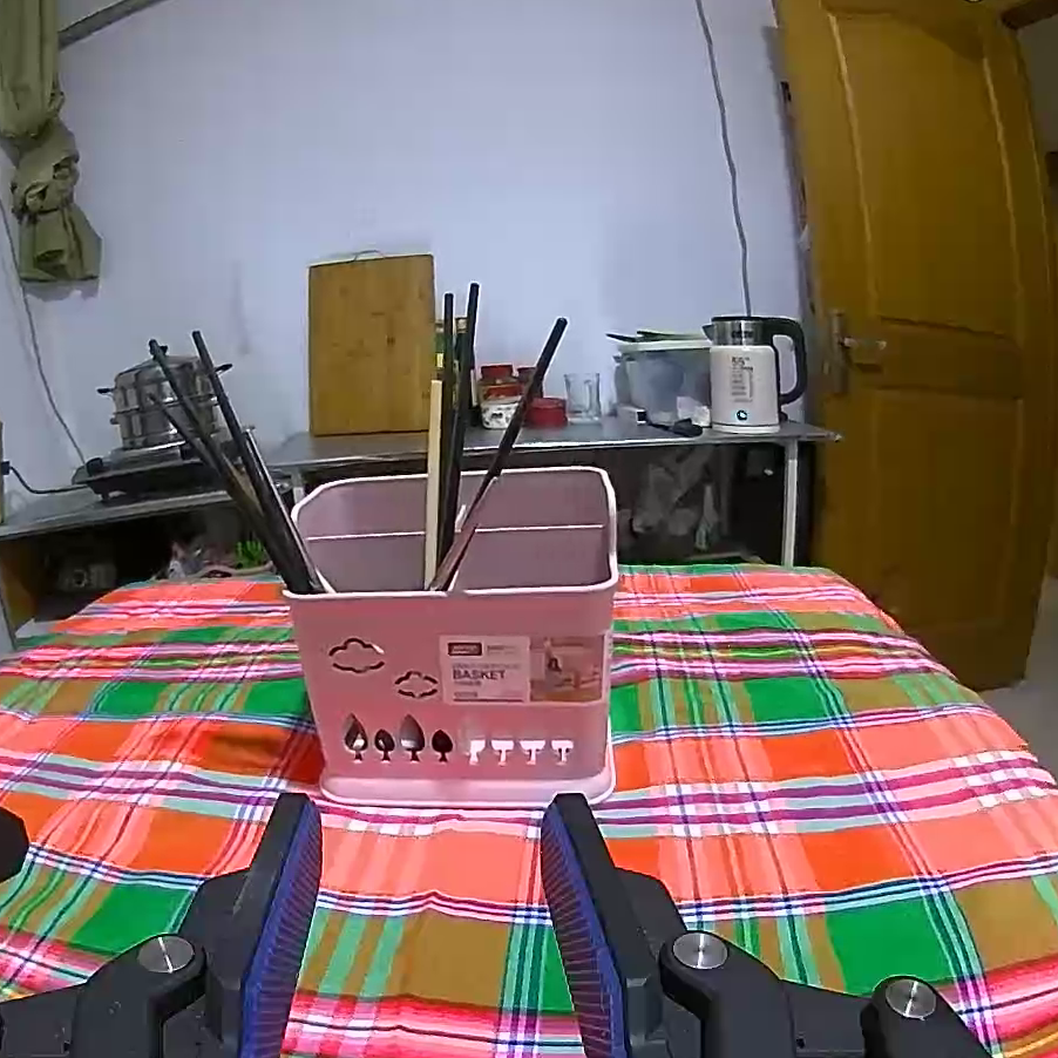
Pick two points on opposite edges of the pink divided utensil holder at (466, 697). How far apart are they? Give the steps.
Real size ≈ 13.9 cm
Opposite edges: (297, 642), (610, 636)
Apparent size = √((610 - 297)² + (642 - 636)²) = 313 px
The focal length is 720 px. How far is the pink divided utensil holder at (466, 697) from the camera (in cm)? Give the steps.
Depth = focal length · real size / apparent size = 720 · 13.9 / 313 = 32.0 cm
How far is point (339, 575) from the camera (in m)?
0.35
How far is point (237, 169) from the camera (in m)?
1.53
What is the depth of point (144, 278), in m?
1.63
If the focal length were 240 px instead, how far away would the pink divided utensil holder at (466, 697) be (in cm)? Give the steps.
Depth = focal length · real size / apparent size = 240 · 13.9 / 313 = 10.7 cm
